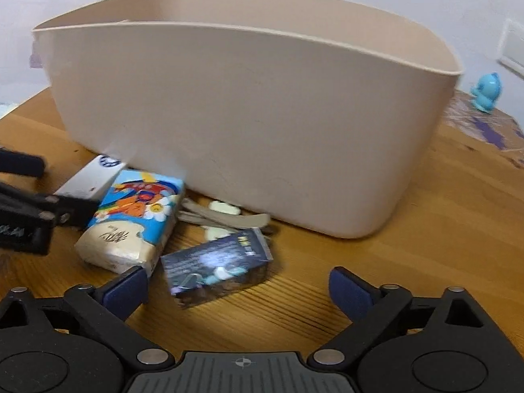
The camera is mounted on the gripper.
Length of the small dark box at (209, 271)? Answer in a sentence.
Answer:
The maximum extent of the small dark box at (209, 271) is roughly 5.1 centimeters.
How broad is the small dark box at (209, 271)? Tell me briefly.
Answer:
The small dark box at (209, 271) is roughly 2.8 centimeters across.
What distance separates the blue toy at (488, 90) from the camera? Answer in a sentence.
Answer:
The blue toy at (488, 90) lies at roughly 33.2 centimeters from the camera.
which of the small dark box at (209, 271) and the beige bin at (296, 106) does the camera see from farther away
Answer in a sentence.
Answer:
Depth comparison of the small dark box at (209, 271) and the beige bin at (296, 106): the farther is the small dark box.
